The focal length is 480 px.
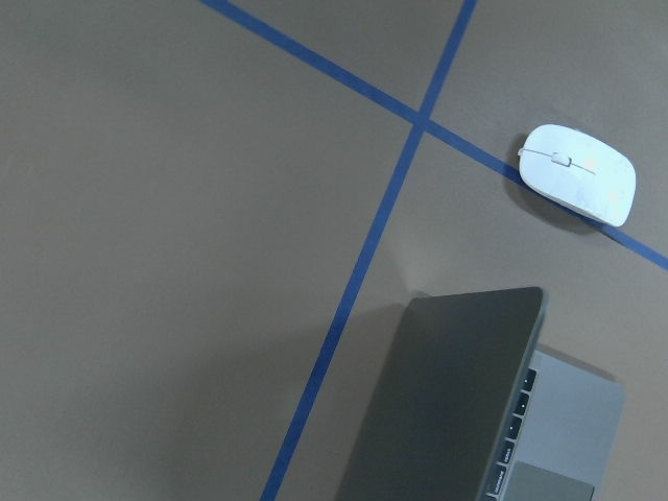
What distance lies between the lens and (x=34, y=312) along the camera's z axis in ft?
0.918

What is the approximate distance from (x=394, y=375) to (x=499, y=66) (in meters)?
0.249

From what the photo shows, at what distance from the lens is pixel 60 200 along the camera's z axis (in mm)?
284

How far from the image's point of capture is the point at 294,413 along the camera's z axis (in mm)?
324

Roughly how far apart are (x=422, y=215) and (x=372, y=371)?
118 mm

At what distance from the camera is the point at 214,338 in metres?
0.310

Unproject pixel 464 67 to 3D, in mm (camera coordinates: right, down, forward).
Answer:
(99, -141, 368)

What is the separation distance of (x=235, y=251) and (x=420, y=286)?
13.5 cm

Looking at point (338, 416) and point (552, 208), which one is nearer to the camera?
point (338, 416)

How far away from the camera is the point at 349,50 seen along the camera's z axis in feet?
1.113

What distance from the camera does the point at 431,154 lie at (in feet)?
1.176

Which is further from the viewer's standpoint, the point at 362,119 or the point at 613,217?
the point at 613,217

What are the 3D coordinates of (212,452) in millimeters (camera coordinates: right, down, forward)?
(-77, 127, 308)

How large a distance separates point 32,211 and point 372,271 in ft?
0.702

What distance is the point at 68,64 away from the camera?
286mm

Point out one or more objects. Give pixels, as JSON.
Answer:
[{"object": "lid", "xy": [449, 397]}]

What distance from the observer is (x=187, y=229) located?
30.6cm
